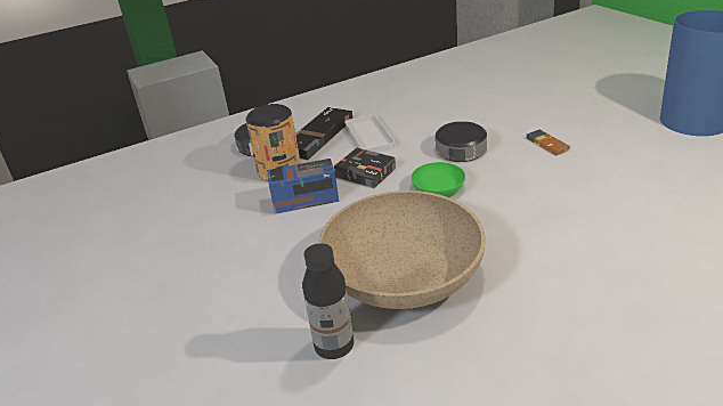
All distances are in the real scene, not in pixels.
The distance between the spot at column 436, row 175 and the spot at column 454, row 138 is 8 cm.
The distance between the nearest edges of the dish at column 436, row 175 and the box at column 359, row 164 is 5 cm.
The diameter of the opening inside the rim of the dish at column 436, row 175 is 8 cm.
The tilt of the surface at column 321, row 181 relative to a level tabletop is 90°.
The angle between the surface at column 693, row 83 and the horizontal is 89°.
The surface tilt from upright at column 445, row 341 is 90°.
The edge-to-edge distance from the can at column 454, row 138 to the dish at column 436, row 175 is 4 cm.
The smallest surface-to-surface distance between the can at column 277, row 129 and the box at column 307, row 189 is 5 cm.
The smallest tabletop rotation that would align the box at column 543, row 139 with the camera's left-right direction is 63°.
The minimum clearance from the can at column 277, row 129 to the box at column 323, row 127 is 1 cm.
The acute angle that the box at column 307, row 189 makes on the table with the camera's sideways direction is 11°.
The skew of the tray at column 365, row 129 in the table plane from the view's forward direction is 13°.
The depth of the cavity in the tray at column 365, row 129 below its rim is 1 cm.
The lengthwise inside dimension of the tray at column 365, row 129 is 12 cm.
